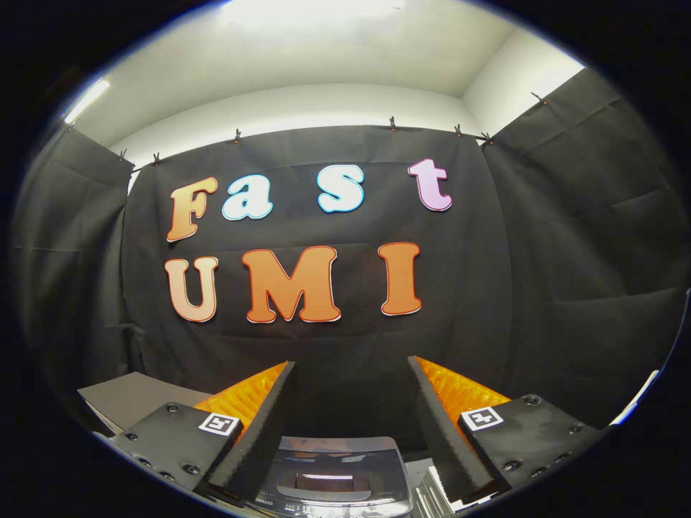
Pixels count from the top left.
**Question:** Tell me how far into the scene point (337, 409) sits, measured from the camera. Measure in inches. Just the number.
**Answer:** 31

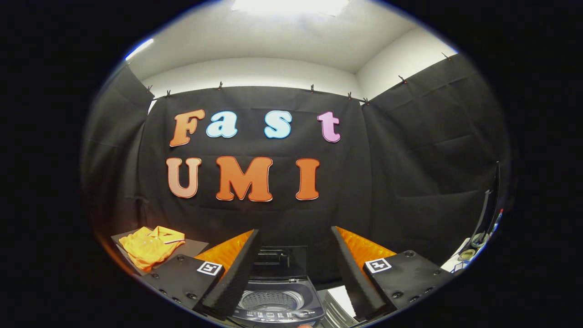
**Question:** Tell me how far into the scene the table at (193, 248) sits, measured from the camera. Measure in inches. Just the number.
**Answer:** 16

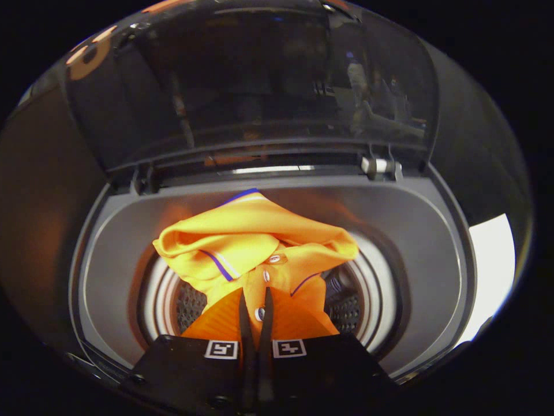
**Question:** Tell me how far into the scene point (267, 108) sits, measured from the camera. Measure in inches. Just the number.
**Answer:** 6

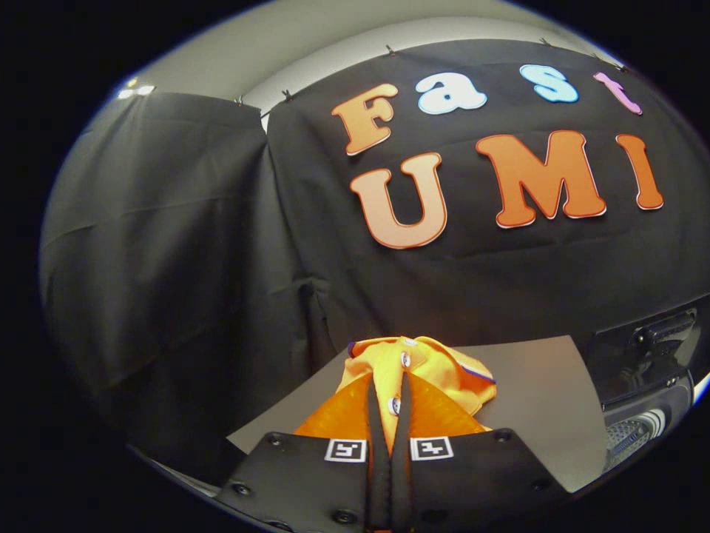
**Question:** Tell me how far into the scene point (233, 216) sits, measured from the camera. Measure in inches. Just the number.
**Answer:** 26

